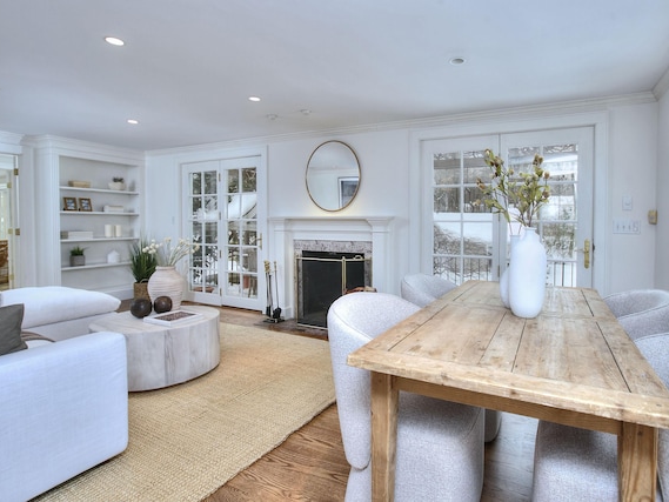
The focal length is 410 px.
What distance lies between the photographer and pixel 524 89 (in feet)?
10.8

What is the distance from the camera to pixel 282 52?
2565 millimetres

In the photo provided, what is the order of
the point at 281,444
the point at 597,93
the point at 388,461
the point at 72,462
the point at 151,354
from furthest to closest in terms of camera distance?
1. the point at 597,93
2. the point at 151,354
3. the point at 281,444
4. the point at 72,462
5. the point at 388,461

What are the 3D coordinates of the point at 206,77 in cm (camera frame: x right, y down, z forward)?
(-94, -128, 298)

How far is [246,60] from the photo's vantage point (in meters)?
2.69

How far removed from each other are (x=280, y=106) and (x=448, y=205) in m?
1.93

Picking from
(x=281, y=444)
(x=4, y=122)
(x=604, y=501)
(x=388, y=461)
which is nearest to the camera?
(x=604, y=501)

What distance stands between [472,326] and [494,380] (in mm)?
519

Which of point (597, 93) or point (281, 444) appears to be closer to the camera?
point (281, 444)

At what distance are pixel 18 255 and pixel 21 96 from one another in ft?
8.48

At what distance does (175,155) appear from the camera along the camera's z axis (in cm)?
582

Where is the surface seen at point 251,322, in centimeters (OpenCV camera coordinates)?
(-97, 83, 469)

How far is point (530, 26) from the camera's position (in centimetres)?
225

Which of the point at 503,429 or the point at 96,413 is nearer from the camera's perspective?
the point at 96,413

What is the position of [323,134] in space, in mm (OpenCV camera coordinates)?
(-123, -1340, 4663)

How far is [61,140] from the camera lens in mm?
5012

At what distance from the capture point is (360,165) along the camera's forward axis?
4503 millimetres

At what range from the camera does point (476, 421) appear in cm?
144

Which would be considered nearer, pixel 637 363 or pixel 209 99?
pixel 637 363

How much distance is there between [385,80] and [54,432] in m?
2.91

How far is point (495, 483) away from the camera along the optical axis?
1.79 metres

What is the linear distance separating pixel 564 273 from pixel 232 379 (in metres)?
3.07

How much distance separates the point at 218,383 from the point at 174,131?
316 centimetres
